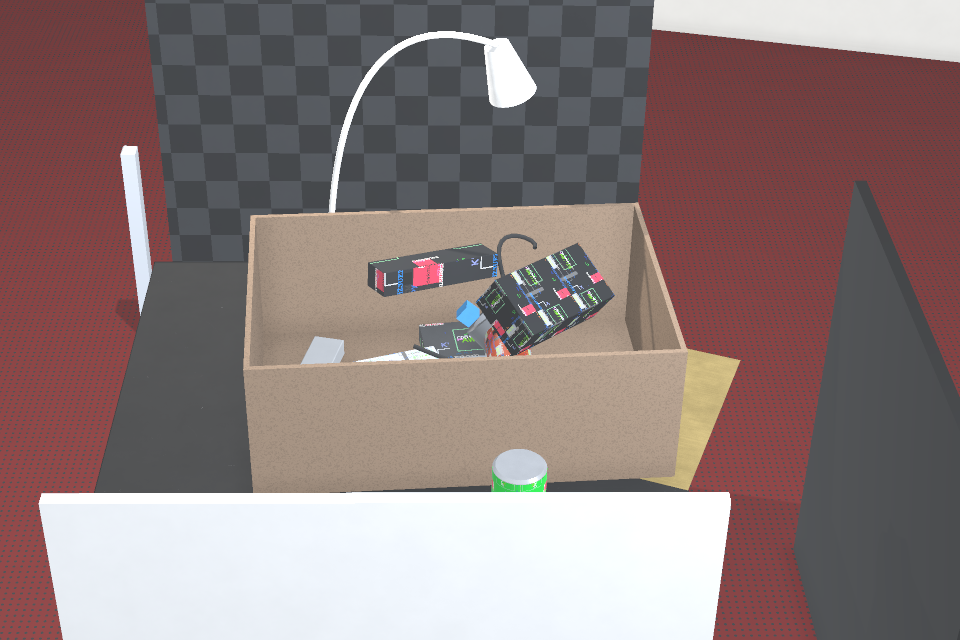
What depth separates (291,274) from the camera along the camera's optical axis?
2572 mm

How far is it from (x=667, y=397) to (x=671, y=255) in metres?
1.874

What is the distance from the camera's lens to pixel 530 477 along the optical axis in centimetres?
218.4

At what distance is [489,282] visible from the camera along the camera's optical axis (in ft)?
8.575

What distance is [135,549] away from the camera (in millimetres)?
2082

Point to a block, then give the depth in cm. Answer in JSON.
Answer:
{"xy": [467, 313], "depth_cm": 254.3}

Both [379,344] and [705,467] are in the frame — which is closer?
[379,344]

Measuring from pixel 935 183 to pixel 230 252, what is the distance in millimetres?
2199

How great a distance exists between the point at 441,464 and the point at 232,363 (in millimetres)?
444

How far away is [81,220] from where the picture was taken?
4212 mm

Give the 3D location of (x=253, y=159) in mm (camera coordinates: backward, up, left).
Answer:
(-2948, 288, 406)

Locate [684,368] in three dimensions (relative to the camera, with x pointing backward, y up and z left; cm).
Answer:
(-225.1, -6.6, -28.0)

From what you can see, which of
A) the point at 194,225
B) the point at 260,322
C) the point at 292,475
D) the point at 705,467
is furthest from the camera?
the point at 705,467

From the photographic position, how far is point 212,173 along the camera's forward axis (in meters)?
2.962

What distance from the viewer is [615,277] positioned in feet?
8.629

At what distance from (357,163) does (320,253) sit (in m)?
0.441

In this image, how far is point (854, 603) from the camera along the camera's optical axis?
276.1 centimetres

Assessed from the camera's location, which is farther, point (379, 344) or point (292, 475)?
point (379, 344)
